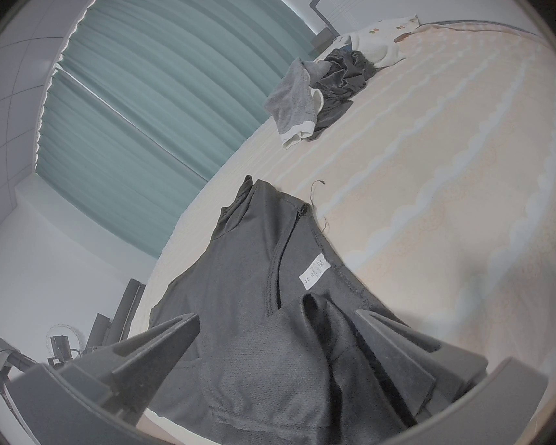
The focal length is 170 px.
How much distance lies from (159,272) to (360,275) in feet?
3.128

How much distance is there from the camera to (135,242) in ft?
6.249

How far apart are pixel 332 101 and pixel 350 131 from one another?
0.460 feet

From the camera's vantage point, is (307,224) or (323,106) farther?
(323,106)

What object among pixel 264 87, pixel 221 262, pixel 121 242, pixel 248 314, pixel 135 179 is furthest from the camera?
pixel 121 242

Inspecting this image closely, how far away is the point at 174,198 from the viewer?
167.3cm

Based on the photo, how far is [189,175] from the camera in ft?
5.117

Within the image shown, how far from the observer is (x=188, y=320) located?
0.077 meters

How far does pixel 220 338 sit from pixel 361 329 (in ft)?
0.568

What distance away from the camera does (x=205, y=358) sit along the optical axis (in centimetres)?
15.9

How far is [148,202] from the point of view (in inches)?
63.86

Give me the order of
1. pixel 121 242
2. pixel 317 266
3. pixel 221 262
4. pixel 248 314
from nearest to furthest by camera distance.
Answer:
pixel 317 266, pixel 248 314, pixel 221 262, pixel 121 242

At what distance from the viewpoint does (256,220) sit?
280mm

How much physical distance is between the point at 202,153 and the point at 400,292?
5.722 ft

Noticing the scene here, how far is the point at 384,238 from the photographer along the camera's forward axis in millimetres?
121

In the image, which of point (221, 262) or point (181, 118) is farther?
point (181, 118)

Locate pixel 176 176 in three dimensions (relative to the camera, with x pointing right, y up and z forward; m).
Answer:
(-1.037, 0.486, 1.530)

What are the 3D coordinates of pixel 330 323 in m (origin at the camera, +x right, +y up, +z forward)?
(0.038, -0.071, 0.105)

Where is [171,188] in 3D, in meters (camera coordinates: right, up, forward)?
(-1.139, 0.373, 1.598)

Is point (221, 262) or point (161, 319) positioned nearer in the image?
point (221, 262)

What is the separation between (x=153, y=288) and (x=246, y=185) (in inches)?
28.99

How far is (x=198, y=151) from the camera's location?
4.757 feet

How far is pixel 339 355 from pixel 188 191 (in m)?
1.912
